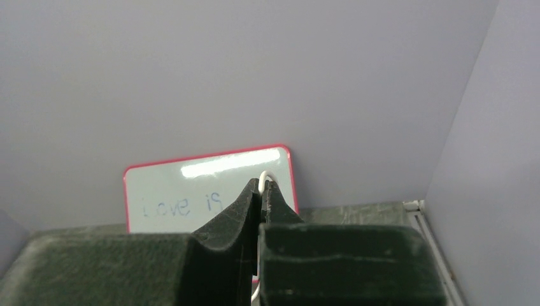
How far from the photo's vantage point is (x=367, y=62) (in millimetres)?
493

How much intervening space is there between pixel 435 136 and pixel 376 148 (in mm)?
127

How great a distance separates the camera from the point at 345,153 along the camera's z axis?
64.1cm

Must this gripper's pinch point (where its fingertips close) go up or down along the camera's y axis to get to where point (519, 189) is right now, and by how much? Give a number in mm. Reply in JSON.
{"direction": "down", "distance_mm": 38}

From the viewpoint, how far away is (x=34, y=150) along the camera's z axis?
2.112 feet

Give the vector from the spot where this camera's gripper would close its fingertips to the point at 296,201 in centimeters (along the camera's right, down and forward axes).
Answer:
(5.3, 9.0, 46.2)

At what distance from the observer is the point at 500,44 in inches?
16.71

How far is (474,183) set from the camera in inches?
20.53

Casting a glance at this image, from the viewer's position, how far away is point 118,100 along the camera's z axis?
551 mm

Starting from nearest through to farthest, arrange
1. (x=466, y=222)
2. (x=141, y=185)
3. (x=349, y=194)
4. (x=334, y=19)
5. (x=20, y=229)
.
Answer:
(x=334, y=19)
(x=466, y=222)
(x=141, y=185)
(x=349, y=194)
(x=20, y=229)

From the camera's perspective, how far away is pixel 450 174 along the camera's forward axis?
60.4 cm

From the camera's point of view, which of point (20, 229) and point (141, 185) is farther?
point (20, 229)

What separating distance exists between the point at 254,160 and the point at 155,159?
0.24 metres

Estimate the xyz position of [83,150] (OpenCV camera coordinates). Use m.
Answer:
(-0.451, -0.002, 0.644)

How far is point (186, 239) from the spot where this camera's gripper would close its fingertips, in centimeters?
11.6

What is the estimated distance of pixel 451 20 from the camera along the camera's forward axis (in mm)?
440

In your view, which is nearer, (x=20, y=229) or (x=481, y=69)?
(x=481, y=69)

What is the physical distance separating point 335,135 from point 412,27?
0.813ft

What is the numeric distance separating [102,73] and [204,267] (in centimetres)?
58.5

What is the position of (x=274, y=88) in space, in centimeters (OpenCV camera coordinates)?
(-0.2, -12.2, 53.3)

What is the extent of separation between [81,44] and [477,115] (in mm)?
709

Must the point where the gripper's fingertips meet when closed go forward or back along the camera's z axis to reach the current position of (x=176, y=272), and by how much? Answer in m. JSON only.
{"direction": "back", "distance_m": 0.118}

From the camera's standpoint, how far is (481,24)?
0.44 metres

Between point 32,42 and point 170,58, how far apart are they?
23.1cm

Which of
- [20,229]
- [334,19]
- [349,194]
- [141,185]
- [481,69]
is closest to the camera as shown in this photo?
[334,19]

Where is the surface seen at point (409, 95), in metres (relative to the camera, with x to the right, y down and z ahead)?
(0.263, -0.109, 0.537)
